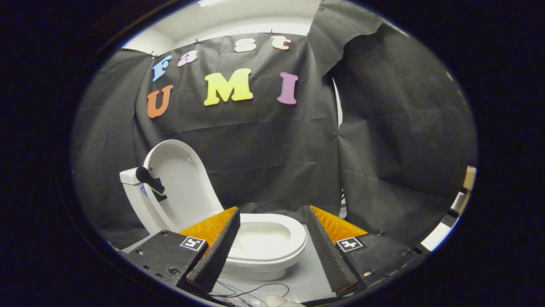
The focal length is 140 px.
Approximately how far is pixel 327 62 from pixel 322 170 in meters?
0.988

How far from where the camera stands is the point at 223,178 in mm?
1105

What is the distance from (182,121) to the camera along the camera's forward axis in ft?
3.030

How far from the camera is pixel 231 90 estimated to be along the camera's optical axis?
91.2cm

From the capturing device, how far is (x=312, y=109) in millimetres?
986

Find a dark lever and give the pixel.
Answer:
[149, 179]

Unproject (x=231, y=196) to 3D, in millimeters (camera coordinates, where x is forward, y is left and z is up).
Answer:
(1154, 411, -433)

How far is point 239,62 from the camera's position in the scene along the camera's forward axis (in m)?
0.856

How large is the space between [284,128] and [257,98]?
342 millimetres

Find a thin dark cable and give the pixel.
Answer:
[255, 290]

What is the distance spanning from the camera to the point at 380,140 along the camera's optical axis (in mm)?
527

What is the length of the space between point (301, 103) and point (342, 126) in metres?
0.384

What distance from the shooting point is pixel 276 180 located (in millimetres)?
1156

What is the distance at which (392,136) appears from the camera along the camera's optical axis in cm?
42.9

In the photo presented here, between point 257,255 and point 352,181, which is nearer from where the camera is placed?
point 257,255

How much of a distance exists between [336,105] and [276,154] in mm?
654

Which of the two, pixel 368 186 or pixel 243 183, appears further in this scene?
pixel 243 183

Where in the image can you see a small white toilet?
(264, 247)

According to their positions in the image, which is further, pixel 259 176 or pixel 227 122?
pixel 259 176

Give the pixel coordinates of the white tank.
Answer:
(132, 179)

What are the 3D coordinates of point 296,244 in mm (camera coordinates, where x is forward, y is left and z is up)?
(364, -70, -348)

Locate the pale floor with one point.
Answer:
(306, 277)
